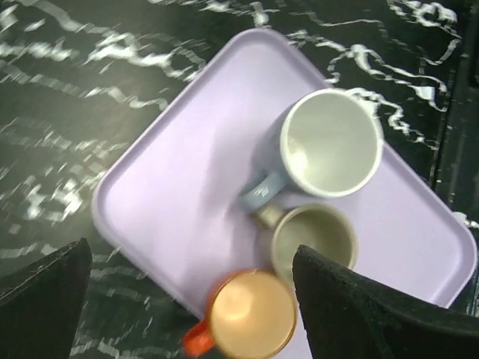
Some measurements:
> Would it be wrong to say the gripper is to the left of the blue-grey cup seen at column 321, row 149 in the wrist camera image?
No
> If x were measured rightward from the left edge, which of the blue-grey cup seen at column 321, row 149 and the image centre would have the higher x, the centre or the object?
The object
